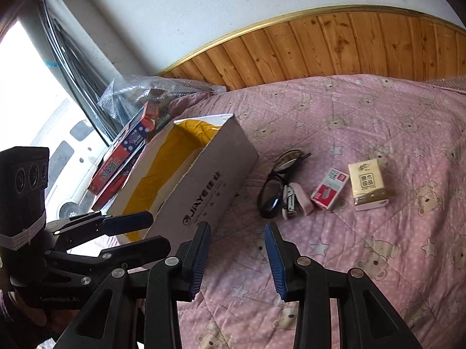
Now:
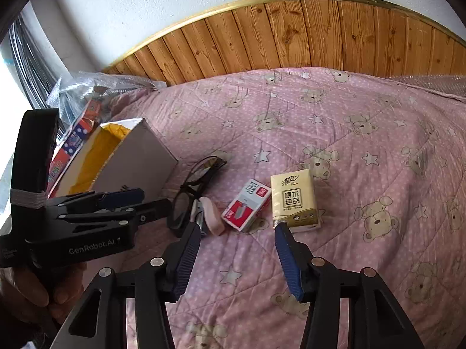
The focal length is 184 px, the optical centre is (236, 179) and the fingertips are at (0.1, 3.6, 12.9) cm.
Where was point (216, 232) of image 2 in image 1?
[306, 211]
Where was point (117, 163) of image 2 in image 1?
[212, 151]
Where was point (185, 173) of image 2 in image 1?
[267, 165]
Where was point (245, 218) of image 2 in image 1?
[331, 198]
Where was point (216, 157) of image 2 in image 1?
[298, 150]
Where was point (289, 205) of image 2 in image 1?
[366, 186]
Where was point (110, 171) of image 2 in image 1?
[206, 158]
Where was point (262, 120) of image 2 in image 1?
[330, 121]
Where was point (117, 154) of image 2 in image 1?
[213, 143]
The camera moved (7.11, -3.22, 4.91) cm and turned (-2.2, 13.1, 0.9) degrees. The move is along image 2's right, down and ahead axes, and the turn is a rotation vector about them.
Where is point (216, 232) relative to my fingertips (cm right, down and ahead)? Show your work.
In image 1: (306, 211)
Lens distortion: too large to triangulate
Depth by eye ≈ 22.9 cm
Right of the camera ≈ -2.7 cm
Down from the camera ≈ 6.9 cm
From the fingertips = (right, down, depth) − fingertips = (-2.7, 6.9, 22.9) − (0.1, 3.6, 12.9) = (-2.8, 3.3, 10.0) cm
Is that point where the fingertips would close? no
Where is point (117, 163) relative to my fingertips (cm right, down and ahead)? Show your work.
In image 1: (212, 151)
Lens distortion: too large to triangulate
Depth by eye ≈ 22.8 cm
Right of the camera ≈ -17.6 cm
Down from the camera ≈ -2.4 cm
From the fingertips = (right, down, depth) − fingertips = (-17.6, -2.4, 22.8) − (0.1, 3.6, 12.9) = (-17.7, -6.0, 9.9) cm
Is that point where the fingertips would close? no
